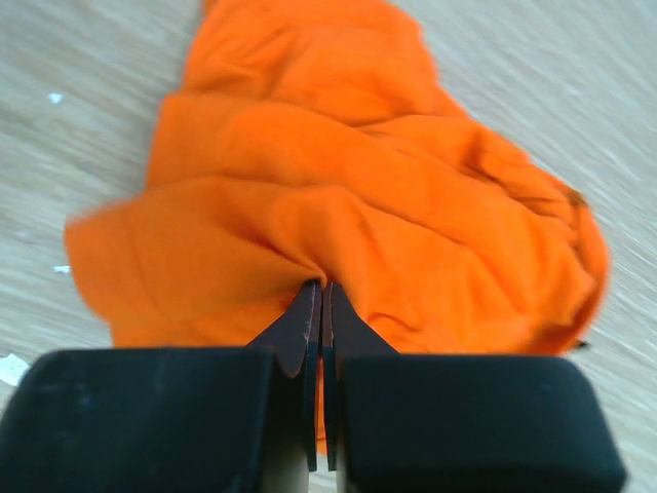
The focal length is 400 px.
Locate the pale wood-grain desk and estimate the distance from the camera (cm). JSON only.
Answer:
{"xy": [93, 52], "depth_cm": 17.9}

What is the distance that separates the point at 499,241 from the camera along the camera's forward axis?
7.74 inches

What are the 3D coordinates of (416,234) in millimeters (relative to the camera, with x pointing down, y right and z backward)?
(-5, 38, -175)

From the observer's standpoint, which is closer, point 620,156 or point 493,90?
point 493,90

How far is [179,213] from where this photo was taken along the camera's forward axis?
0.142 metres

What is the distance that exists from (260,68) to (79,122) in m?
0.086

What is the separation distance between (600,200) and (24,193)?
0.361 meters

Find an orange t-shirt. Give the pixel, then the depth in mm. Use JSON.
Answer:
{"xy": [349, 196], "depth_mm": 155}

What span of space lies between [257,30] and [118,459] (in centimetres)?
19.9

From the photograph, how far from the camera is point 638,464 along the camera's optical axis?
1.136 ft

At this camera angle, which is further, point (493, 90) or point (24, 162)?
point (493, 90)

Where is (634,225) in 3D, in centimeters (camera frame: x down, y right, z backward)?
(-1.6, 24.3, -31.6)

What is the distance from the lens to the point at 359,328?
0.325 ft

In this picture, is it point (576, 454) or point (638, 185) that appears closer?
point (576, 454)

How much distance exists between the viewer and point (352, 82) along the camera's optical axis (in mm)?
191

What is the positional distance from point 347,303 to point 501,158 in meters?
0.146

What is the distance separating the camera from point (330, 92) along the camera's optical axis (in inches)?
7.51

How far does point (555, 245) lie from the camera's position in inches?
8.93

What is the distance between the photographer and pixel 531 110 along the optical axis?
0.269m
